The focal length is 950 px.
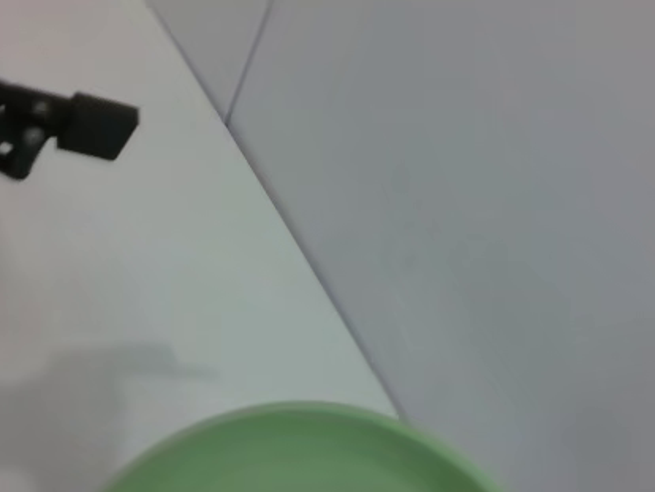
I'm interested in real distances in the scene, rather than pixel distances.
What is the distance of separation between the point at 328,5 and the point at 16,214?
0.198 m

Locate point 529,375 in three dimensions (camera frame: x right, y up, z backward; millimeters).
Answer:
(94, -61, -442)

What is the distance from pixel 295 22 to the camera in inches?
21.96

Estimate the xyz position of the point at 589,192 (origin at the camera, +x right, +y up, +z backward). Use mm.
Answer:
(112, 23, -405)

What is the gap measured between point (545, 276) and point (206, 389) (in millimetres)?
173

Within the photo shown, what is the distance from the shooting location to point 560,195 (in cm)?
41.7

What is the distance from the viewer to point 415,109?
0.485 meters

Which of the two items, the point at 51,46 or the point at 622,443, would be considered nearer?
the point at 622,443

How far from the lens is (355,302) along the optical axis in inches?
21.20

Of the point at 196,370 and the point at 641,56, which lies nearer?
the point at 641,56

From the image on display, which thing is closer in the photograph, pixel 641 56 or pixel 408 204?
pixel 641 56

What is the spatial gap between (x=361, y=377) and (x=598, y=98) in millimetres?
204

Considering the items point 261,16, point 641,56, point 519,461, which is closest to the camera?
point 641,56

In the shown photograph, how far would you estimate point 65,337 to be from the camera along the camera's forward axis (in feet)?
1.509

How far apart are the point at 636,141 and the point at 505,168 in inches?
2.81

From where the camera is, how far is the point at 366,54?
0.511 m

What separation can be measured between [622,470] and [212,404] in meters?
0.194

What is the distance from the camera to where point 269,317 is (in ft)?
1.715

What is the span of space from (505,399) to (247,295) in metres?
0.156

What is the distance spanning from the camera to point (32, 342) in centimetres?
45.0

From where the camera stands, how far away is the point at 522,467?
44.9 centimetres

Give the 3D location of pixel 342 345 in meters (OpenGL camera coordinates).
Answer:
(0.008, -0.055, -0.530)

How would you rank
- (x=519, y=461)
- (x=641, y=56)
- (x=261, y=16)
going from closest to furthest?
(x=641, y=56), (x=519, y=461), (x=261, y=16)
